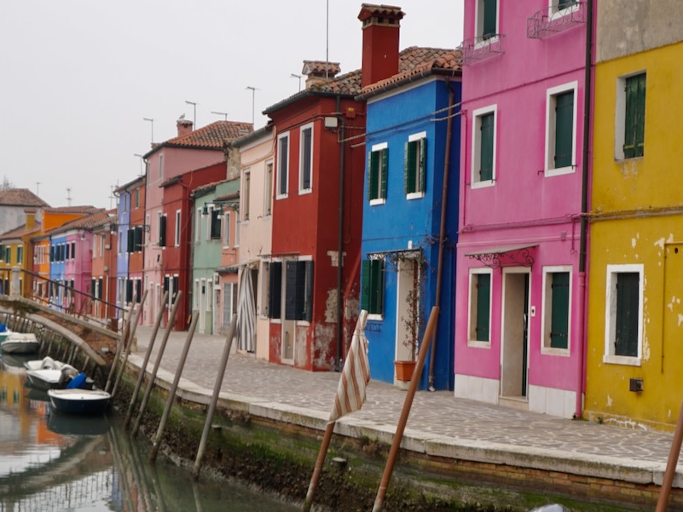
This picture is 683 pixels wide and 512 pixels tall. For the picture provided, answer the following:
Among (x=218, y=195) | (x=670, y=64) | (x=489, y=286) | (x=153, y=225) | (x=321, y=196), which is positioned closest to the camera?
(x=670, y=64)

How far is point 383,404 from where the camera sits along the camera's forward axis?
1835cm

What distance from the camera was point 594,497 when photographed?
11.2 metres

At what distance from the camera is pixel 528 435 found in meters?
13.9

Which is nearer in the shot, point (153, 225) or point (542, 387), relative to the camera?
point (542, 387)

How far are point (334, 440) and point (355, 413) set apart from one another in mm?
1381

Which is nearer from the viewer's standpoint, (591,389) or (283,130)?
(591,389)

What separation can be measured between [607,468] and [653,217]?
14.9ft

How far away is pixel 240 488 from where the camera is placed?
17.5 meters

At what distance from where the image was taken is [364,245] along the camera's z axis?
78.8ft

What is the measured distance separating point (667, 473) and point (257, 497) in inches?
311

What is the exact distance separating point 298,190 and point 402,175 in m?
5.02

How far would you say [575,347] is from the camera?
52.5ft

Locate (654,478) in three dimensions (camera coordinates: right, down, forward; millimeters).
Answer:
(2853, 2029, 10656)

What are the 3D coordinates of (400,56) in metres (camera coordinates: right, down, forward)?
(1.31, -4.44, 26.04)

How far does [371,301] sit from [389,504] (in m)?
10.0

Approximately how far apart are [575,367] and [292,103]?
1264 centimetres

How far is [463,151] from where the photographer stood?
64.3 ft

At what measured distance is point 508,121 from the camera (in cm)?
1803

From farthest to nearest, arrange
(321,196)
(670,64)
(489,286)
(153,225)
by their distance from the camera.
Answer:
(153,225)
(321,196)
(489,286)
(670,64)

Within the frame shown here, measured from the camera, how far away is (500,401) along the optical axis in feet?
59.5

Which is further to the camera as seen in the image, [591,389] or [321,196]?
[321,196]

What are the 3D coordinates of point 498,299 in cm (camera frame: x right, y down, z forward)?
(244, 68, 1823)
